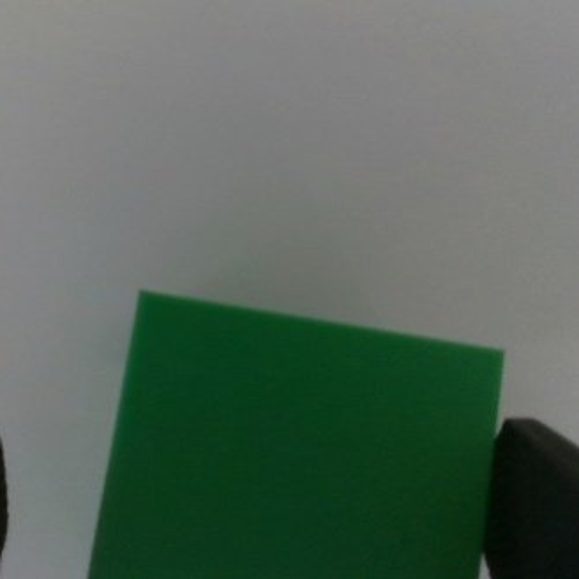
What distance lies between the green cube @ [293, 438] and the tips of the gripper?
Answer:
0.013 meters
